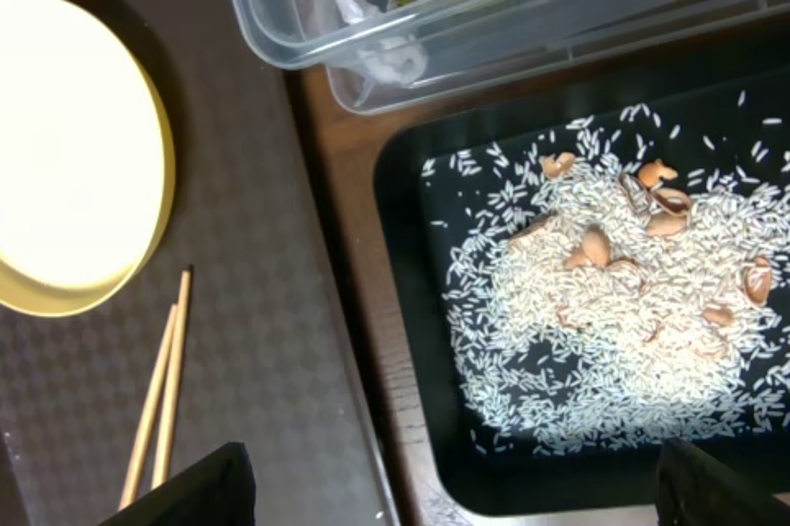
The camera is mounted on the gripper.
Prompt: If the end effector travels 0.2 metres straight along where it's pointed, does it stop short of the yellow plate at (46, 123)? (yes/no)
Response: Yes.

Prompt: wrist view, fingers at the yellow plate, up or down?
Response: Up.

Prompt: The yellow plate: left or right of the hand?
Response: Left.

